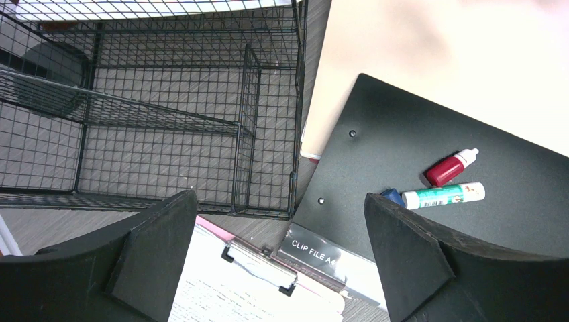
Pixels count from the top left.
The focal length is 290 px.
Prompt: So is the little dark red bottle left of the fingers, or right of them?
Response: Right

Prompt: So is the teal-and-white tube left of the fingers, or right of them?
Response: Right

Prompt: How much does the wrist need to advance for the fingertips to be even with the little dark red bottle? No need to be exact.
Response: ~12cm

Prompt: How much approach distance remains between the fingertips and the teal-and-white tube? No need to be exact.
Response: ~9cm

